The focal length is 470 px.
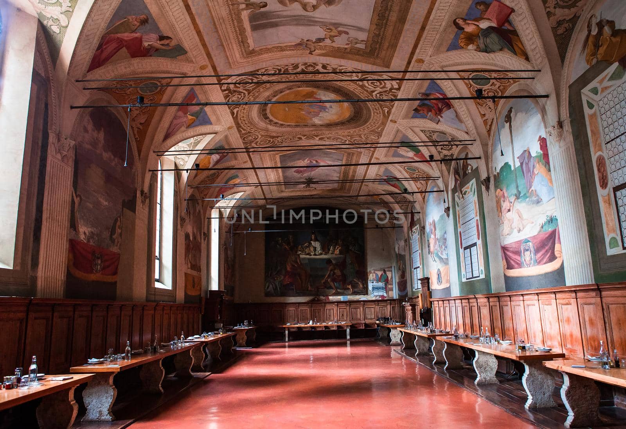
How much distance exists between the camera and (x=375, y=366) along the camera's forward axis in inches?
536

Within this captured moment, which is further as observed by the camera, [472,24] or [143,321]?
[143,321]

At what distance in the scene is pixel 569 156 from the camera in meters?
9.07

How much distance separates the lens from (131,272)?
12531mm

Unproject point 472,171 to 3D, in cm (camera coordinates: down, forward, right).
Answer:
(-136, 1486, 505)

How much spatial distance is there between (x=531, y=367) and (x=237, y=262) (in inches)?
891

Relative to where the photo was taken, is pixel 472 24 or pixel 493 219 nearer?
pixel 472 24

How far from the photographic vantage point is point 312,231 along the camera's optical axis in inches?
1133

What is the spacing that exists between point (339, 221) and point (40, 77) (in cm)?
2189

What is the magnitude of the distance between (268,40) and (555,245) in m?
8.00

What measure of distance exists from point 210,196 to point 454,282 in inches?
435

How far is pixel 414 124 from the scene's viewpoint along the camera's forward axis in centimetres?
1542

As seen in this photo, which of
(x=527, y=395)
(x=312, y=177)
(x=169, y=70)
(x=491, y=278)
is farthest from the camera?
(x=312, y=177)

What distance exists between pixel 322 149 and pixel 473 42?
29.1 feet

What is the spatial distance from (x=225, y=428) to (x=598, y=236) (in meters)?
7.08

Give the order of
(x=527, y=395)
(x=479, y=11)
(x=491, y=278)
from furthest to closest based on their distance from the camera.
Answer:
1. (x=491, y=278)
2. (x=479, y=11)
3. (x=527, y=395)

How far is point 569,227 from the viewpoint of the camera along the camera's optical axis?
29.8ft

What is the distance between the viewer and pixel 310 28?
11.0 meters

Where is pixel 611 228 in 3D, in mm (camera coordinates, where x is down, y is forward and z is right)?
(242, 7949, 5064)

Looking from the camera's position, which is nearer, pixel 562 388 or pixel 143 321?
pixel 562 388

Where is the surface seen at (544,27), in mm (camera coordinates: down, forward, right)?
(-3659, 9203, 4550)

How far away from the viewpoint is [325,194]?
1040 inches

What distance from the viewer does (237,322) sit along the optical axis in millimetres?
28000
